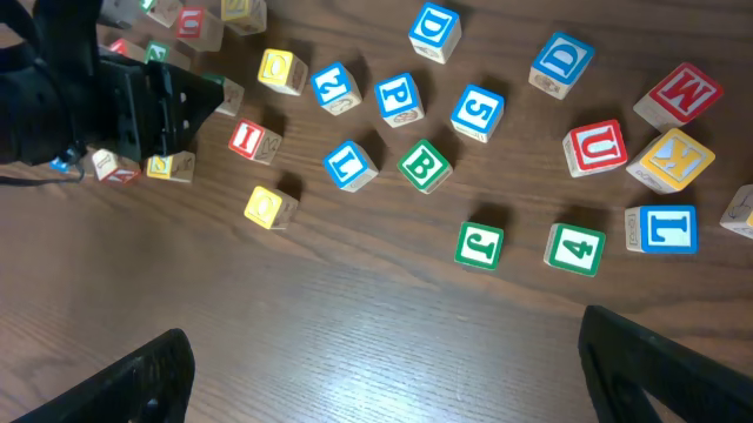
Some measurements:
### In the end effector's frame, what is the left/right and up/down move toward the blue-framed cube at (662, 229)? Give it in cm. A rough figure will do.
right: 18 cm; down: 4 cm

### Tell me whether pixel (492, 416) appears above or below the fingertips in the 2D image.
below

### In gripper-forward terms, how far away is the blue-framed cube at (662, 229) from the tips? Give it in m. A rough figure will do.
0.14 m

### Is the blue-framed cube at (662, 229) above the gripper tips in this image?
yes

